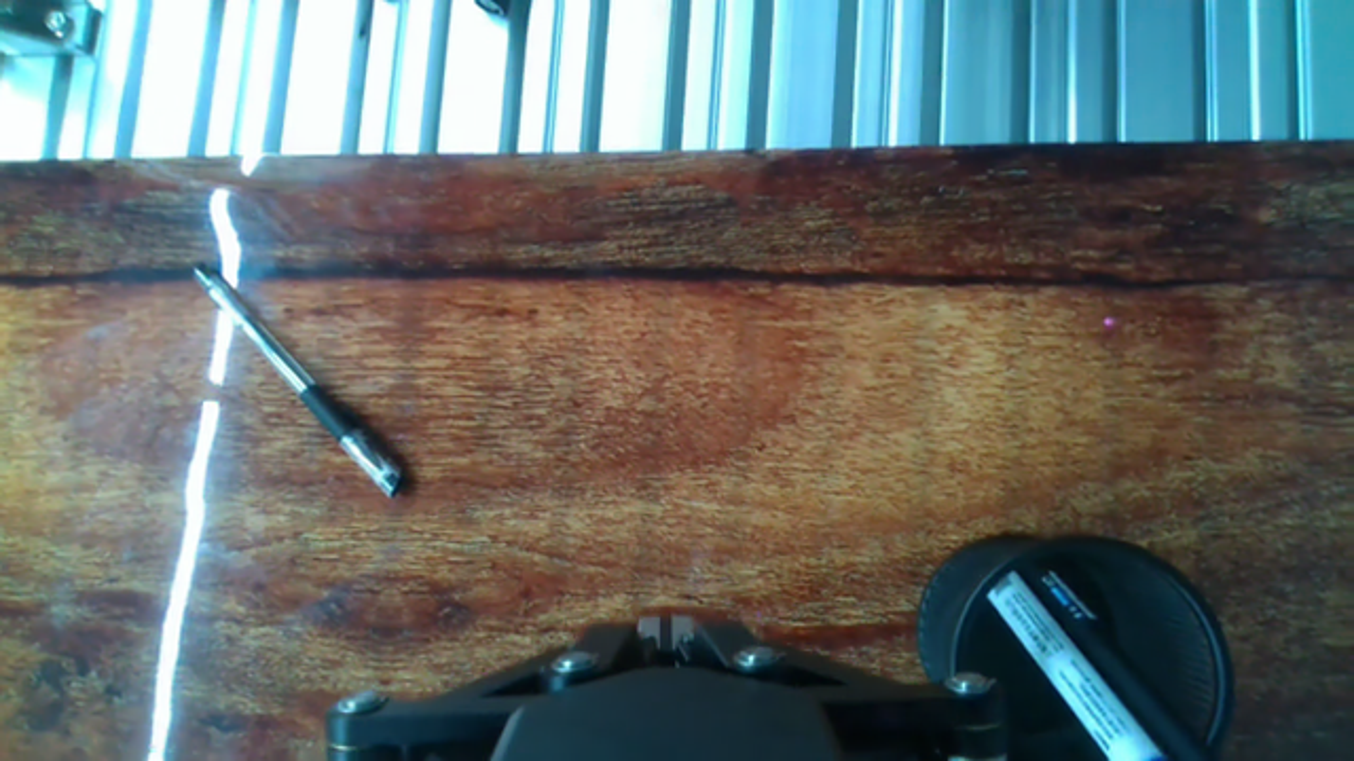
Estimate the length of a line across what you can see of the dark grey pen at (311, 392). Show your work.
True span ≈ 14.6 cm
Endpoints: (196, 267), (398, 486)
Span in pixels = √((398 − 196)² + (486 − 267)²) = 298 px
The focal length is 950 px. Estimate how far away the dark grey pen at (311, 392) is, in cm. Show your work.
Distance = focal length × true span ÷ span in pixels = 950 × 14.6 ÷ 298 = 46.5 cm
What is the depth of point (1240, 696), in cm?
39.2
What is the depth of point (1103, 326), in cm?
41.8
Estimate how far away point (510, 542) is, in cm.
43.2
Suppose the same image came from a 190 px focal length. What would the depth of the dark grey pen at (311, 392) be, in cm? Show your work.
Distance = focal length × true span ÷ span in pixels = 190 × 14.6 ÷ 298 = 9.3 cm
